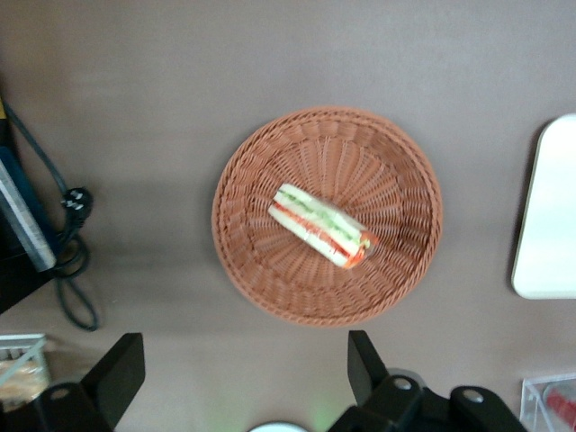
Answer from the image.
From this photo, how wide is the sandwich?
About 2.1 inches.
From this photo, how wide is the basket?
About 11.5 inches.
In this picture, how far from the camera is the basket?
Around 18.5 inches.
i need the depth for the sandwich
It's 15.7 inches away.
